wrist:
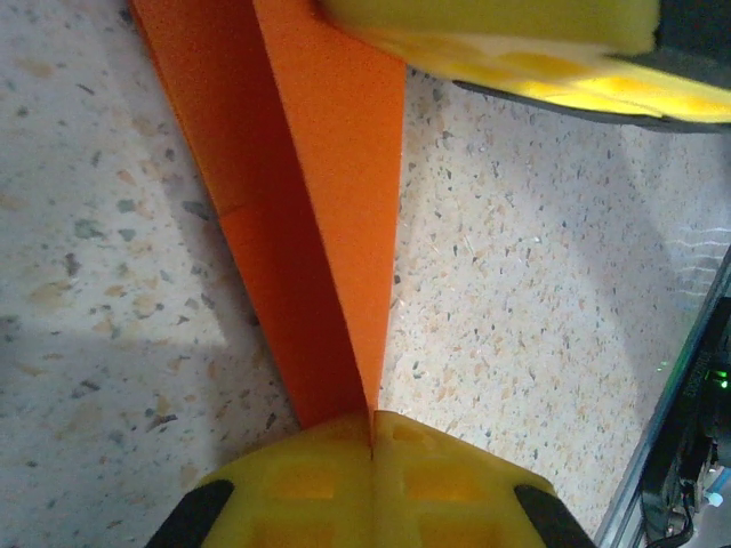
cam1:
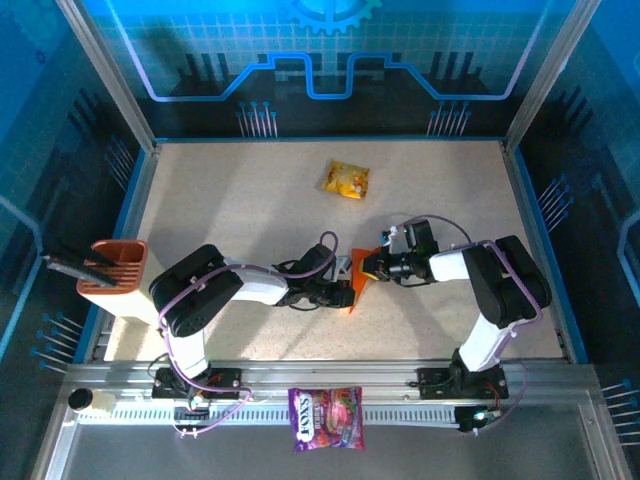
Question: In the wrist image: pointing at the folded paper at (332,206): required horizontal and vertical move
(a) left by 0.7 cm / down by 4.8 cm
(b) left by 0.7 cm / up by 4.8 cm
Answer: (b)

